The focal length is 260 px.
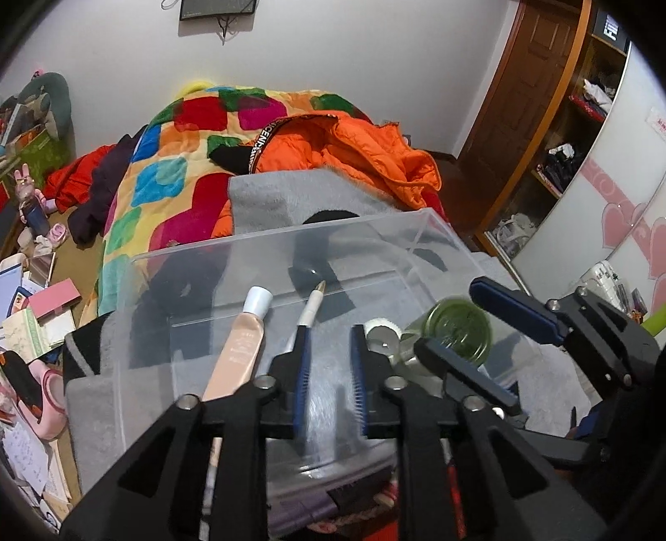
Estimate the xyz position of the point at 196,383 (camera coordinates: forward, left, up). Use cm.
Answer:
(16.3, 10.4, -8.7)

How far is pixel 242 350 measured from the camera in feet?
0.58

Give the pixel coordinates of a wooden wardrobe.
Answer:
[539, 135]

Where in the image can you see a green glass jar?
(457, 329)

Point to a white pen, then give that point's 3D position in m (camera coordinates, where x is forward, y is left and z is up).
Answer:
(310, 306), at (0.214, 0.019, -0.030)

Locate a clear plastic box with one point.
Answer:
(275,245)

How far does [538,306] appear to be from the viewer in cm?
9.6

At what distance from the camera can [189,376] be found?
6.52 inches

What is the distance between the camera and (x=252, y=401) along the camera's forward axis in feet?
0.22

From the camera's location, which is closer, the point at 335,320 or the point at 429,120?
the point at 335,320

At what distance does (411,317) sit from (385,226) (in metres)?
0.09

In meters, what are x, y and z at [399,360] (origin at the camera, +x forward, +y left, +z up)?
(0.121, -0.033, -0.046)

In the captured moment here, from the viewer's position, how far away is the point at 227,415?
62 millimetres

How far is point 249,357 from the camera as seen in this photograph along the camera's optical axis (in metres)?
0.17

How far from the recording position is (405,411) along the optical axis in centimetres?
6.3

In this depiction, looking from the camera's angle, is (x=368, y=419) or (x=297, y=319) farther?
(x=297, y=319)

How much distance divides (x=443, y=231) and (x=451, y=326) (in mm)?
116

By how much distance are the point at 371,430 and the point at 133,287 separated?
0.545ft

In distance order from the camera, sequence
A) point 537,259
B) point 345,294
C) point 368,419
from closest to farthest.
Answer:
1. point 368,419
2. point 345,294
3. point 537,259

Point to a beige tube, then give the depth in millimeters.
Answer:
[239, 354], 174 millimeters

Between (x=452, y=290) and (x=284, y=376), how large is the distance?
18.1cm

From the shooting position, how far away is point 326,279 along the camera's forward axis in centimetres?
23.4

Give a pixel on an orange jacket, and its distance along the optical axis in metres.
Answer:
(354, 145), 0.400 metres
